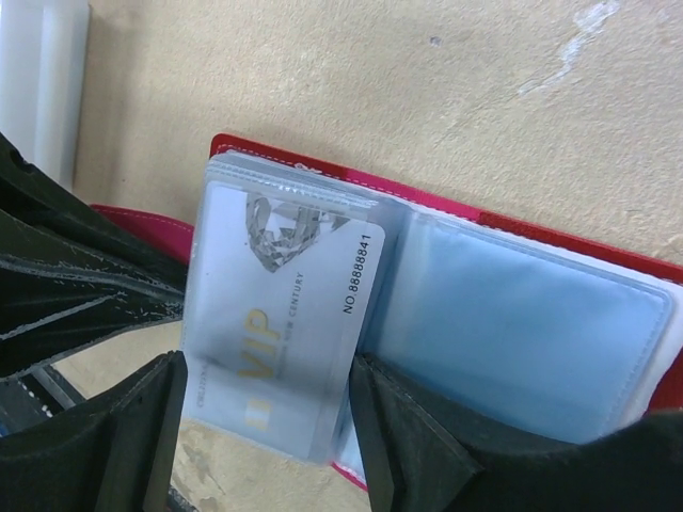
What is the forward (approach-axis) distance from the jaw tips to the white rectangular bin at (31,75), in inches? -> 4.3 inches ahead.
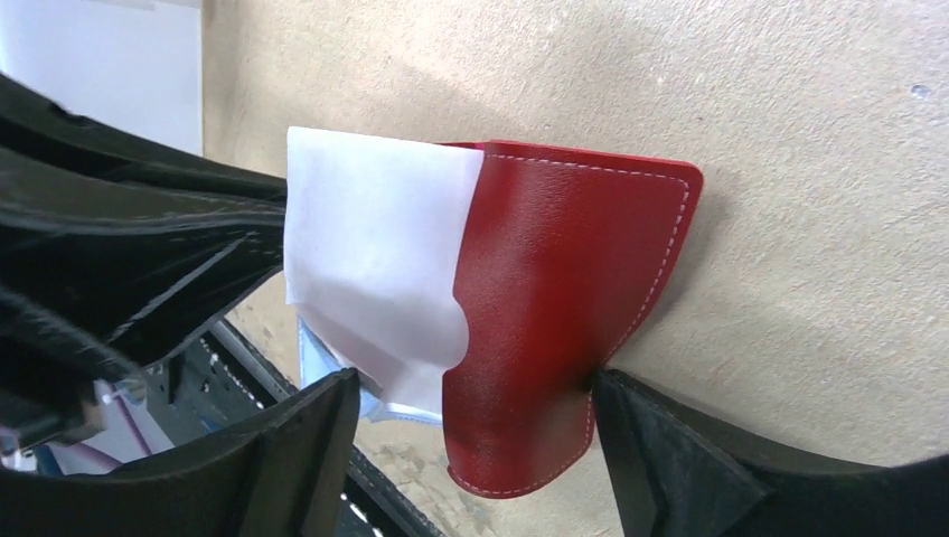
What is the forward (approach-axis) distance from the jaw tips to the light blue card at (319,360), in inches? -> 0.5 inches ahead.
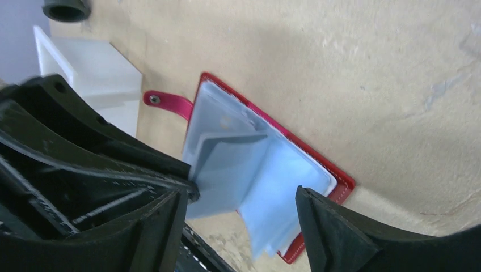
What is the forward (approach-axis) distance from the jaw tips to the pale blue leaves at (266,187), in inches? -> 1.6 inches ahead.
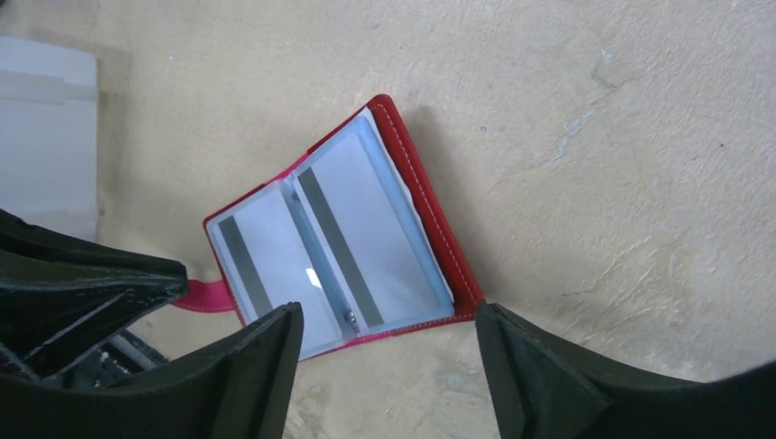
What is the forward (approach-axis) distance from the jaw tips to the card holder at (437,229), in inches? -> 1.6 inches ahead.
